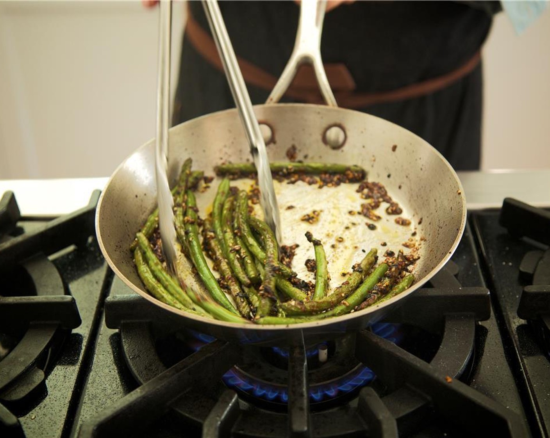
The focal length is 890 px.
Q1. Sanity check: how long is the green bean at pixel column 288, row 168 really in centimeters? Use a full sentence.
A1. Tip to tip, the green bean at pixel column 288, row 168 measures about 13.4 centimeters.

Q2. Set the gripper width for the green bean at pixel column 288, row 168: how wide is it in centimeters? Use a full sentence.
A2. The breadth of the green bean at pixel column 288, row 168 is about 1.0 centimeters.

Q3. What is the length of the pan rim at its widest or tallest, whichever is longer in centimeters? Use a full sentence.
A3. Taking its longest dimension, the pan rim measures about 22.9 centimeters.

Q4. In the actual world, the brown apron strap at pixel column 333, row 74 is how far from the green bean at pixel column 288, row 168 in centimeters? Use a full sentence.
A4. The distance from the brown apron strap at pixel column 333, row 74 to the green bean at pixel column 288, row 168 is 16.3 centimeters.

Q5. Checking: how far is the green bean at pixel column 288, row 168 from my camera right now in centimeters? Use a full sentence.
A5. The green bean at pixel column 288, row 168 sits 79.5 centimeters from the camera.

Q6. Could you check which is nearer to the camera, the brown apron strap or the pan rim? Use a full sentence.
A6. Comparing the brown apron strap and the pan rim, the smaller distance from the camera belongs to the pan rim.

